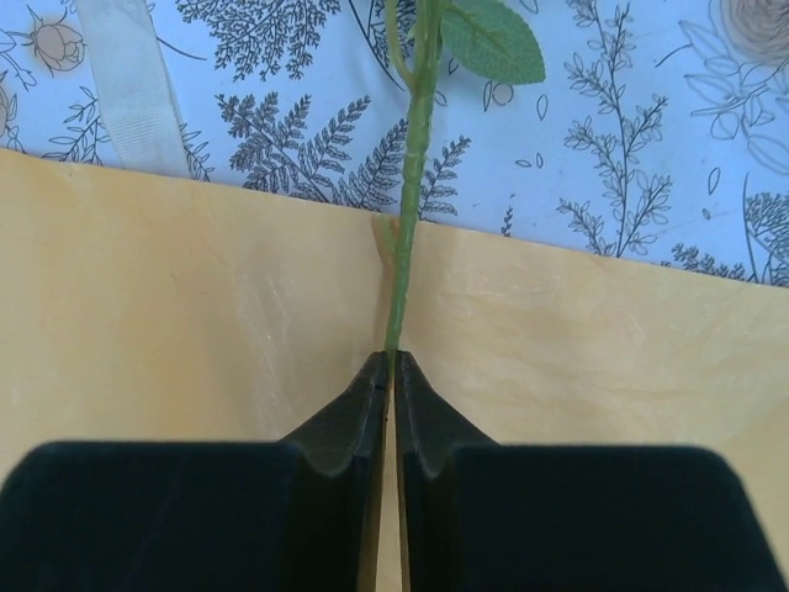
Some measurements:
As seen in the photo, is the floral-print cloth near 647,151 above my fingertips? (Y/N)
Y.
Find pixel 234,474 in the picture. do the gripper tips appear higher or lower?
Higher.
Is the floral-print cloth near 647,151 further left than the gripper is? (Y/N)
N.
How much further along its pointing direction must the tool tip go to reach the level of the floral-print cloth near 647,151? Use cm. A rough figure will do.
6 cm.
